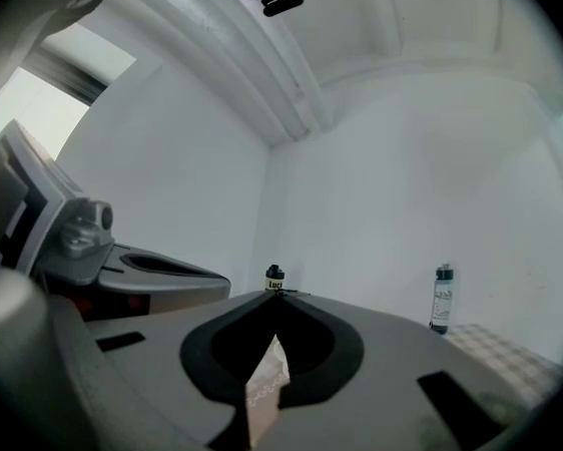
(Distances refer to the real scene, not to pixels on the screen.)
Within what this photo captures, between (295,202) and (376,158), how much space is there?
1.771ft

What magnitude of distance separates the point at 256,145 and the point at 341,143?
62.2 centimetres

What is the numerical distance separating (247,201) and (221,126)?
52.7cm

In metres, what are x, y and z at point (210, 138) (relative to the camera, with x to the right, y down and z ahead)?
(-0.413, -0.506, 0.747)

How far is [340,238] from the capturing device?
0.734m

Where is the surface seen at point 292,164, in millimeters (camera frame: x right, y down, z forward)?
(77, -431, 1019)

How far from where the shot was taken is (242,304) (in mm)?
81

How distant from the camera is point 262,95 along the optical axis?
29.40 inches

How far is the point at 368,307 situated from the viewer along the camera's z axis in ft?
1.915

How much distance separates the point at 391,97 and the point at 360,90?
27.2 cm

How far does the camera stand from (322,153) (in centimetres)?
90.9

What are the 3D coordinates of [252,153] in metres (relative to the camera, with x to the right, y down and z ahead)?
(-0.210, -0.531, 1.031)

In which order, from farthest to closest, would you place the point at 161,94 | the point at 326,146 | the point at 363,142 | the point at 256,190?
the point at 256,190 > the point at 326,146 > the point at 363,142 > the point at 161,94

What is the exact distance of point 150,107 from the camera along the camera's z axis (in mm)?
451

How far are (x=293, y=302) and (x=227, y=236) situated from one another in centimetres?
82.5

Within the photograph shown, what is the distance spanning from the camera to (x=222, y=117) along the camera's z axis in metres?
0.806

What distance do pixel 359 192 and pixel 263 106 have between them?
0.860 meters

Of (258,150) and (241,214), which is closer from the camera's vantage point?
(241,214)

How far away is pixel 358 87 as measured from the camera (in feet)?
2.868

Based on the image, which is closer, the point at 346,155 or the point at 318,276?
the point at 318,276

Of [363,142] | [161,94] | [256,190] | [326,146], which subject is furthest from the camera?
[256,190]

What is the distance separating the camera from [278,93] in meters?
0.727
